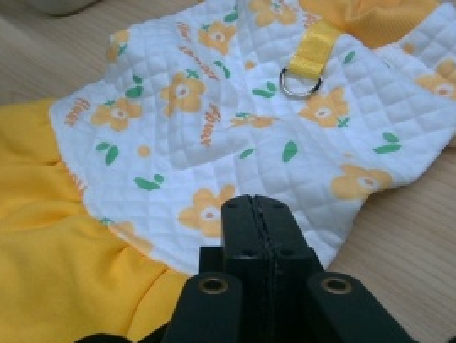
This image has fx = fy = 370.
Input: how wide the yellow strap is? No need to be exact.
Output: approximately 2 cm
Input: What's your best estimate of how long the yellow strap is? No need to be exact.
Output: approximately 4 cm
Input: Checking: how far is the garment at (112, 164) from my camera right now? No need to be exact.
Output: approximately 20 cm
